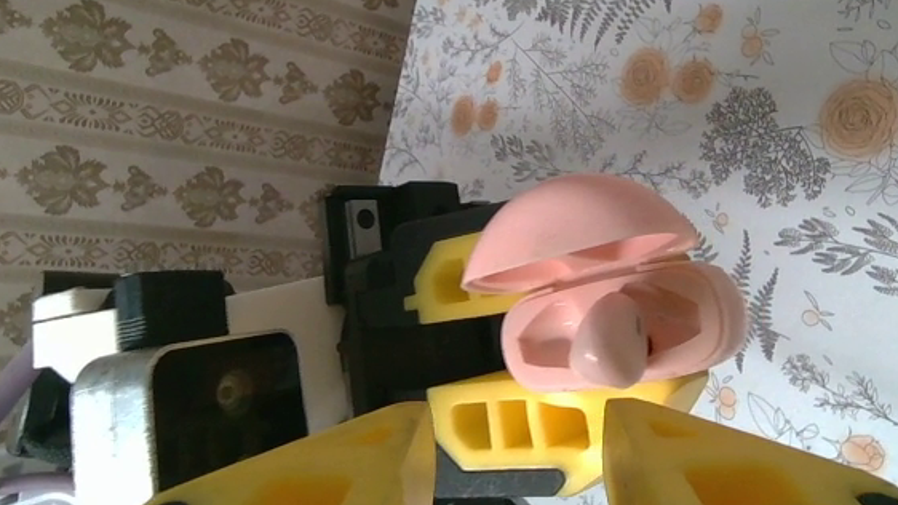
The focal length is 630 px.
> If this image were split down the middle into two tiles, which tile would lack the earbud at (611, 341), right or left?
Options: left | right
left
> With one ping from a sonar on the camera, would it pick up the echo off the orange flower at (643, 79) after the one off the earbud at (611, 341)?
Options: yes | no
yes
